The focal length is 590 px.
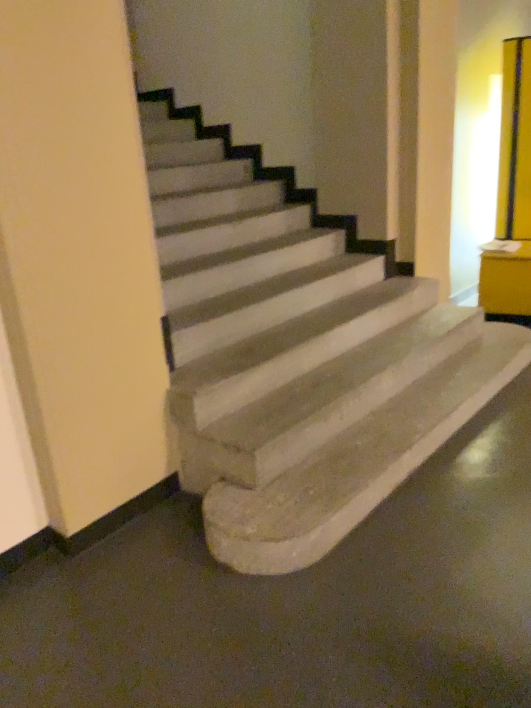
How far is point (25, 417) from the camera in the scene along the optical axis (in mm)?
2045

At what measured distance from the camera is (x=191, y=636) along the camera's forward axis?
1.78m

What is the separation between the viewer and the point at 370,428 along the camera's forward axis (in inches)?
104

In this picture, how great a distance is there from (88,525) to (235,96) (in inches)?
131

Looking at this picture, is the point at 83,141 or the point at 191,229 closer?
the point at 83,141

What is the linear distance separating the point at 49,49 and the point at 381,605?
6.52 ft

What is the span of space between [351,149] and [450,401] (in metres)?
1.77

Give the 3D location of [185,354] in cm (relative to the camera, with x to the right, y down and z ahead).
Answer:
(-35, 3, 264)

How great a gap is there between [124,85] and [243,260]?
59.1 inches

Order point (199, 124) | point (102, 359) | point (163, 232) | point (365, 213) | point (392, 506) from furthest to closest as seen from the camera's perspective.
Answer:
point (199, 124), point (365, 213), point (163, 232), point (392, 506), point (102, 359)

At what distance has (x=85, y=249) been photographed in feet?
6.66

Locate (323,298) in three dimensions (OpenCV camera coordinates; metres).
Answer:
(0.34, -0.27, 3.38)

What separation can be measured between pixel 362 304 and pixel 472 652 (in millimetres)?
2190

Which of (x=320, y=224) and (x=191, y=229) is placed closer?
(x=191, y=229)

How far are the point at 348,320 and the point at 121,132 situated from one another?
5.33 ft

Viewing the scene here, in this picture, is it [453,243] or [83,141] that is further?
[453,243]

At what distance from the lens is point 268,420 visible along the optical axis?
2447 mm

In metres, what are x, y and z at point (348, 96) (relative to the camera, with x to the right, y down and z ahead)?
(0.51, -1.53, 3.64)

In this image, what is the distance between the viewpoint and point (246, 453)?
224 centimetres

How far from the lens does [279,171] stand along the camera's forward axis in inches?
169

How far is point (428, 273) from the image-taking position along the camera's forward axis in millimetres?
4227

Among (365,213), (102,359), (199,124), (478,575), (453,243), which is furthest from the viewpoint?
(199,124)

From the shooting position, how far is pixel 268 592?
1.93 metres
